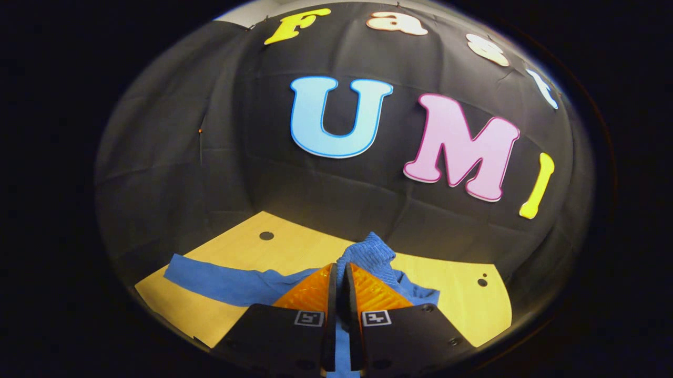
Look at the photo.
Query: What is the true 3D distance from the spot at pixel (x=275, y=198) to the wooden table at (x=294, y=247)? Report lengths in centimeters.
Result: Somewhere around 24.5 cm.
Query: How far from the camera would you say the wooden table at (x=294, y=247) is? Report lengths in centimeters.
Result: About 53.1 cm from the camera.
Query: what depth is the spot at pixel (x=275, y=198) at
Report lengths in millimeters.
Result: Estimated at 652 mm.
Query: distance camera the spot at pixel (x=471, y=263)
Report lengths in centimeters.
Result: Around 50.2 cm.
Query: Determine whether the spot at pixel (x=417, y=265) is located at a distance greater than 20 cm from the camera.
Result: yes
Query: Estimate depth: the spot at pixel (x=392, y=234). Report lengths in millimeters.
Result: Maybe 569 mm.
